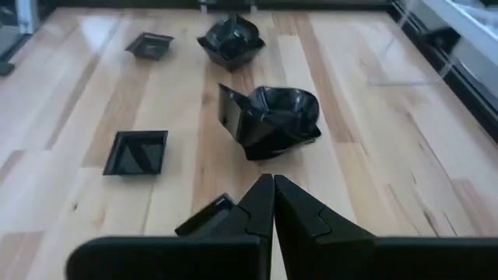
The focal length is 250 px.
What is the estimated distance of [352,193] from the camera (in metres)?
0.286

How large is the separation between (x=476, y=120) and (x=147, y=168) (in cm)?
46.7

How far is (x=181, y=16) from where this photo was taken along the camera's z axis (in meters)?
0.527

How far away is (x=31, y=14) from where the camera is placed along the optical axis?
1.507 ft

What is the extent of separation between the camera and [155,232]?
0.819 feet

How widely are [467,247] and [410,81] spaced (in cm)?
46.9

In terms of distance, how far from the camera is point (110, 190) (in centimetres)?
27.6

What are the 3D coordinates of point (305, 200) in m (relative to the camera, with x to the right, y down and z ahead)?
(0.017, 0.019, 0.079)

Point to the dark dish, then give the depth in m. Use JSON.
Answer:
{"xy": [229, 39], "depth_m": 0.411}

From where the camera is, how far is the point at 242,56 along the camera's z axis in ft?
1.322

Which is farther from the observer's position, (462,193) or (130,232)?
(462,193)

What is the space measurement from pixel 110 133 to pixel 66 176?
0.070 metres

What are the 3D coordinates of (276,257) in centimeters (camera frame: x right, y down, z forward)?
(2.5, 11.2, 24.1)

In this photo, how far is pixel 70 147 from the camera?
30.9 centimetres

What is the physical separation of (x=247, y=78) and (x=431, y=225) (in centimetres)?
31.1

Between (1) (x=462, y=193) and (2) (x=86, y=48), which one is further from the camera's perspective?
(2) (x=86, y=48)

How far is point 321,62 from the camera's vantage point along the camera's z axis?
444 millimetres

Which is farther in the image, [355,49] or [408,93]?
[355,49]
